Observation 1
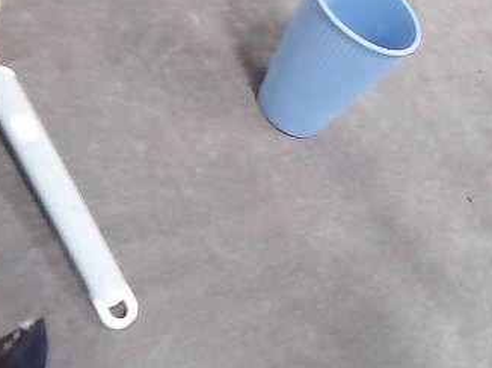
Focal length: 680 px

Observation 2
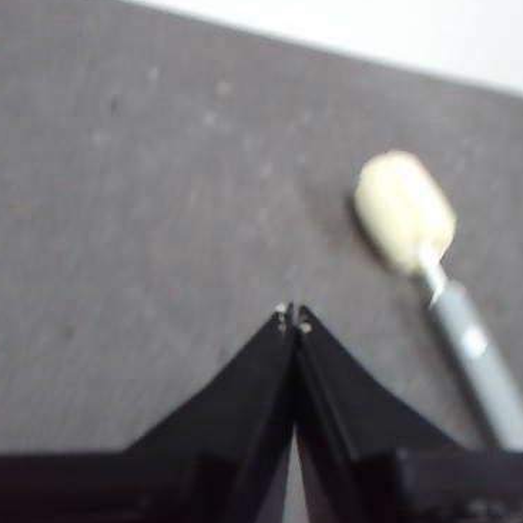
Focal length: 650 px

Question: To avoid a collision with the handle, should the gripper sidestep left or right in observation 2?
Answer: Left

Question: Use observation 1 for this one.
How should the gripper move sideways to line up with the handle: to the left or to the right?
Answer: Left

